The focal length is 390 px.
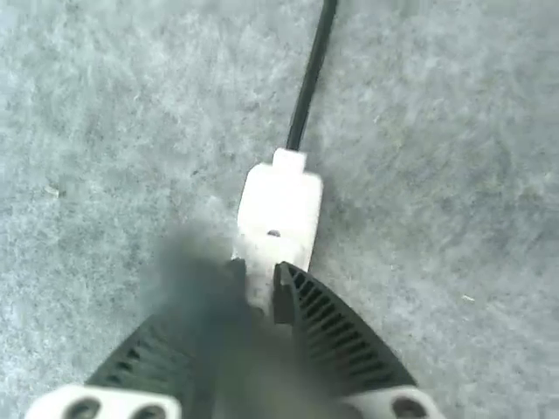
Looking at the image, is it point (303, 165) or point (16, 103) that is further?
point (16, 103)

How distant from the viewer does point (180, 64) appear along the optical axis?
0.149m

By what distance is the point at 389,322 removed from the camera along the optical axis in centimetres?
16.2

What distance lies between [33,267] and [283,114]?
133 mm

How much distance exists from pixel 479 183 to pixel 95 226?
0.511ft

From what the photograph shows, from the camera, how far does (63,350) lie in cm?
18.6

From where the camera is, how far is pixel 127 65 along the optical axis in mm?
152

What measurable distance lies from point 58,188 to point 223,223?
73 mm

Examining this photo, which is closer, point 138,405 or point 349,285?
point 138,405

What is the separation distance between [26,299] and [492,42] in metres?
0.220

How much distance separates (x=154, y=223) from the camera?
0.543 feet

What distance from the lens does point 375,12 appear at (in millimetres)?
137

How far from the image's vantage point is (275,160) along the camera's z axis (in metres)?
0.133

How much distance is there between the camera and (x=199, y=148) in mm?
156

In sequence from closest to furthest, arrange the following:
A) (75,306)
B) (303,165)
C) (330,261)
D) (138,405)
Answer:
(138,405) → (303,165) → (330,261) → (75,306)

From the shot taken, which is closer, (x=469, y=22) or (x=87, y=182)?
(x=469, y=22)

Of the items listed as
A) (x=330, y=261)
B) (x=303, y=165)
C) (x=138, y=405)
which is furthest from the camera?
(x=330, y=261)

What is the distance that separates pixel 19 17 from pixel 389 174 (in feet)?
0.515

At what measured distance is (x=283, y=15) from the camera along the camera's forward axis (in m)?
0.141

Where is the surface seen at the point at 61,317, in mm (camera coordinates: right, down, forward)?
(-105, 50, 182)

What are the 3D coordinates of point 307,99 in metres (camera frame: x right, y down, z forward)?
(0.007, -0.040, 0.144)

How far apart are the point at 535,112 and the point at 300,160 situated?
0.084m

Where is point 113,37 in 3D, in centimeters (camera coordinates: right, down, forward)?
(-6.6, -6.6, 15.0)
